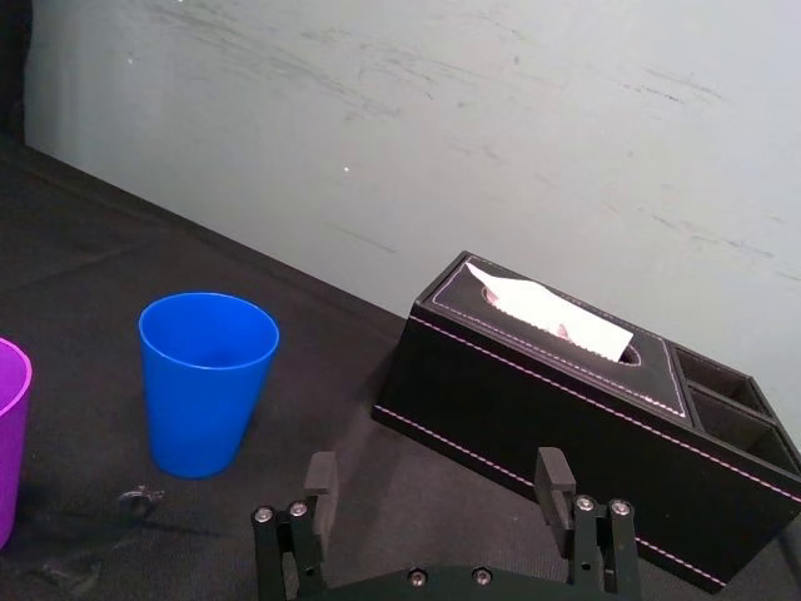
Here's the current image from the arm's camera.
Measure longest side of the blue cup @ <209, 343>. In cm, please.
About 9.5 centimeters, I think.
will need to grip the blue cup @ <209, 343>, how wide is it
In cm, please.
I'd estimate 5.3 centimeters.
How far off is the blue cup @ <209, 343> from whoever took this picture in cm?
The camera is 27.2 centimeters from the blue cup @ <209, 343>.
